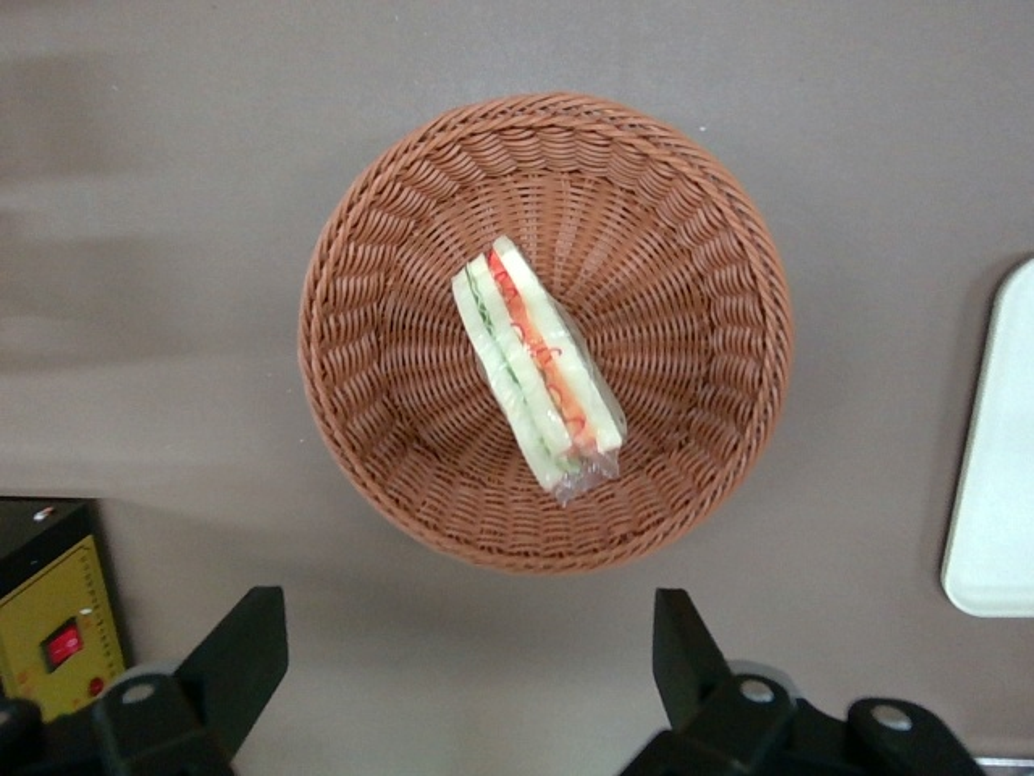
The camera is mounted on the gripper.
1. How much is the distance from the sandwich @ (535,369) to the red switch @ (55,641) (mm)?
Close to 400mm.
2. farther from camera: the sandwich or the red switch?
The red switch is more distant.
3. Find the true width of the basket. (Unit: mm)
Just about 289mm.
